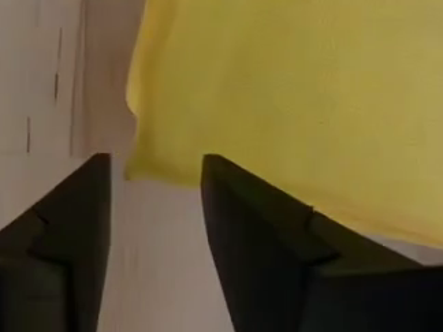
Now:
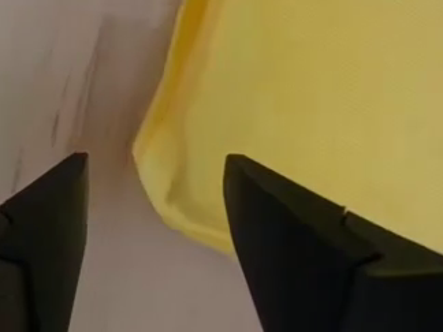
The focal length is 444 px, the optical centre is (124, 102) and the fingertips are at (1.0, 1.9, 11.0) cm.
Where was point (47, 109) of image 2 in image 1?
[46, 70]
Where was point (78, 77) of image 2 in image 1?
[70, 29]
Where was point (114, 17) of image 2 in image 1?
out of view
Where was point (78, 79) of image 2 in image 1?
[71, 32]
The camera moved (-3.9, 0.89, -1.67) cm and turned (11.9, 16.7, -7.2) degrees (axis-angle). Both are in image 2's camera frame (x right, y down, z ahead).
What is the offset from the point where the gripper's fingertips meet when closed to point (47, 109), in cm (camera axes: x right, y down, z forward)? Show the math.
Match in image 1: (46, 70)
Lens distortion: small
Without the rotation = (46, 70) rotated by (-11.9, -16.7, 7.2) degrees = (-101, 145)
Disparity in x = -101 - 47 = -148 px
Pixels from centre = -101 - 124 = -225 px
Depth = (focal length · move right - pixels from centre · move ahead) / disparity = (444 · (-3.9) - (-225) · (-1.67)) / (-148) = (-1731.6 - 375.75) / (-148) = -2107.35 / (-148) = 14.2 cm
Right of the camera = (x - centre x) · depth / focal length = (47 - 124) · 14.2 / 444 = -2.5 cm
Down from the camera = (y - centre y) · depth / focal length = (109 - 102) · 14.2 / 444 = 0.2 cm
From the fingertips = (right, down, depth) - fingertips = (-2.5, 0.2, 14.2) - (1.0, 1.9, 11.0) = (-3.5, -1.7, 3.2) cm
Is that point where the fingertips would close? no
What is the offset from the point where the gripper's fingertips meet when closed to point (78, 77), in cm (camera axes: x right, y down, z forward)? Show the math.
Match in image 1: (70, 29)
Lens distortion: small
Without the rotation = (70, 29) rotated by (-11.9, -16.7, 7.2) degrees = (-64, 105)
Disparity in x = -64 - 78 = -142 px
Pixels from centre = -64 - 124 = -188 px
Depth = (focal length · move right - pixels from centre · move ahead) / disparity = (444 · (-3.9) - (-188) · (-1.67)) / (-142) = (-1731.6 - 313.96) / (-142) = -2045.56 / (-142) = 14.4 cm
Right of the camera = (x - centre x) · depth / focal length = (78 - 124) · 14.4 / 444 = -1.5 cm
Down from the camera = (y - centre y) · depth / focal length = (77 - 102) · 14.4 / 444 = -0.8 cm
From the fingertips = (right, down, depth) - fingertips = (-1.5, -0.8, 14.4) - (1.0, 1.9, 11.0) = (-2.5, -2.7, 3.4) cm
Is that point where the fingertips would close? no
